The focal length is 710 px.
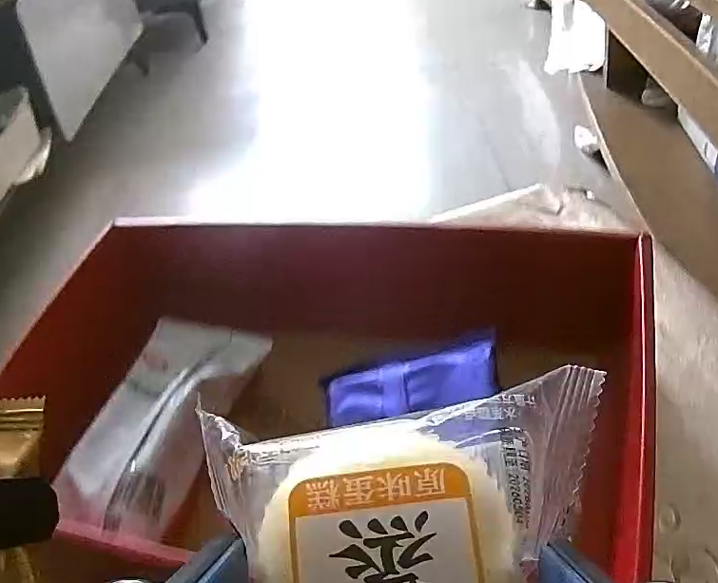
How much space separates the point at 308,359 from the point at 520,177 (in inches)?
28.77

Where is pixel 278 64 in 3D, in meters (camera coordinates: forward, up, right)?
(1.500, 0.502, -0.179)

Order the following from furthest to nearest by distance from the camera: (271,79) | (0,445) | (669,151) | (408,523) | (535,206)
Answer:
(271,79), (669,151), (535,206), (0,445), (408,523)

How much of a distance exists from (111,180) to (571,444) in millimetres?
1198

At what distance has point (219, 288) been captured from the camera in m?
0.376

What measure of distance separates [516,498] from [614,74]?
894mm

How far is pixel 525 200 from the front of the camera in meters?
0.439

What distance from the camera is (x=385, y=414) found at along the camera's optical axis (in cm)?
27.3

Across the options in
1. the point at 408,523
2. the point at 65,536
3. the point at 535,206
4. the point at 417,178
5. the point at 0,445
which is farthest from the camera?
the point at 417,178

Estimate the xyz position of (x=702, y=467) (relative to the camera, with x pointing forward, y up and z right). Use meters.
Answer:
(0.277, -0.074, 0.150)

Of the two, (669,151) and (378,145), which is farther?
(378,145)

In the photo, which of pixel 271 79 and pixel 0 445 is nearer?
pixel 0 445

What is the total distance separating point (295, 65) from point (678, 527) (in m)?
1.380

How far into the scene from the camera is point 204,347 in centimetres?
34.4

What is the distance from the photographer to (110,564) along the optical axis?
0.232 m

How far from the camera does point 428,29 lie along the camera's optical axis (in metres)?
1.542

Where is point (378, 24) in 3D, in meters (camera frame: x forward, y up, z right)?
(1.624, 0.646, 0.041)

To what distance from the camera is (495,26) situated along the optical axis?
152.4 centimetres

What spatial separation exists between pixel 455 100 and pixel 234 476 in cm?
118.4

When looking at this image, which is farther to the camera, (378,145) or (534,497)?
(378,145)

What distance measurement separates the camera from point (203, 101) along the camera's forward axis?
55.49 inches

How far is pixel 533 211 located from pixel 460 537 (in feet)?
1.112

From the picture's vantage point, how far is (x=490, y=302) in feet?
1.096
